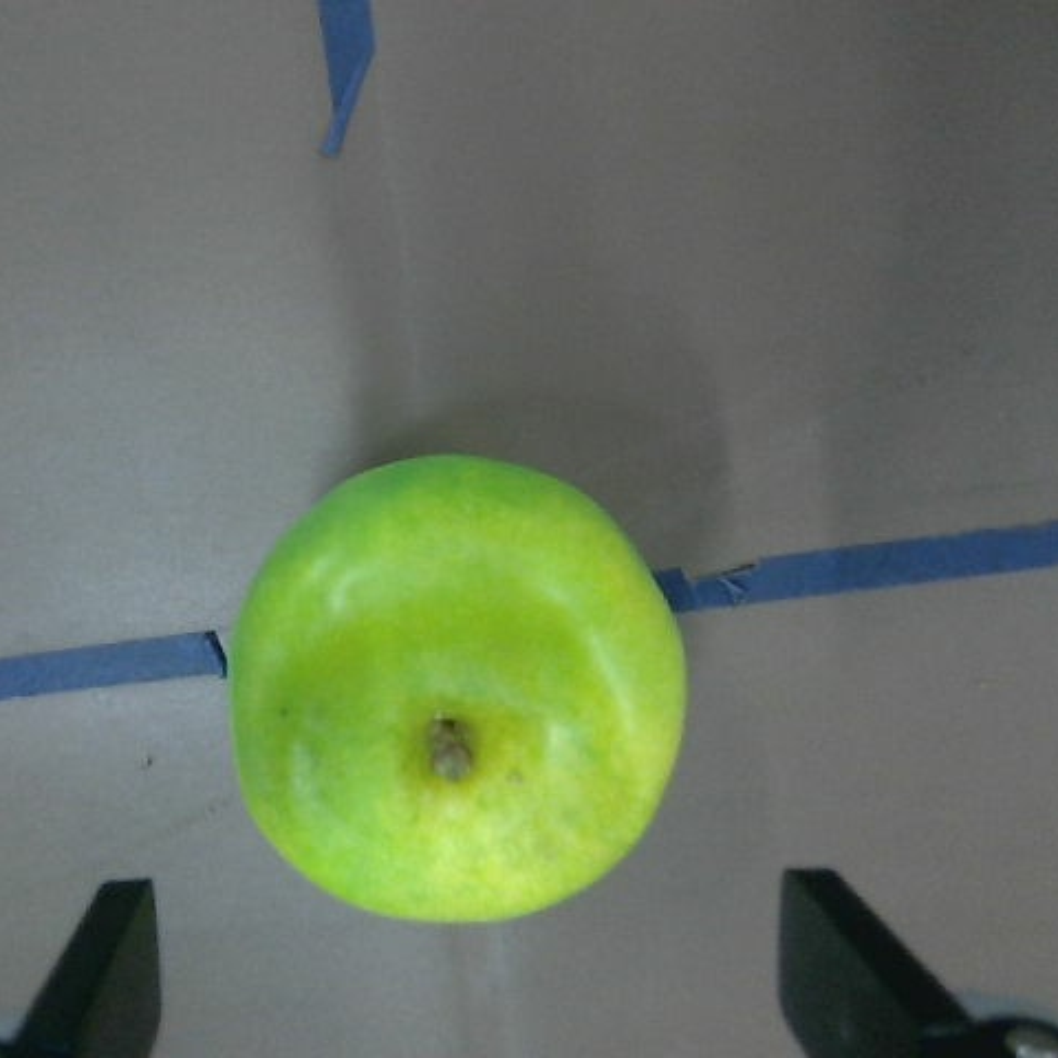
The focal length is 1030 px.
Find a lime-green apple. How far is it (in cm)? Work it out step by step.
Position in the image: (457, 660)
Edges: (457, 457), (457, 920)
Apparent size = 920 - 457 = 463 px
Physical size ≈ 7.7 cm
Depth = focal length · physical size / apparent size = 1030 · 7.7 / 463 = 17.1 cm
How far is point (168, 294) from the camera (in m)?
0.210
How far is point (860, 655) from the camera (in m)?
0.218
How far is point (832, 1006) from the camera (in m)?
0.128
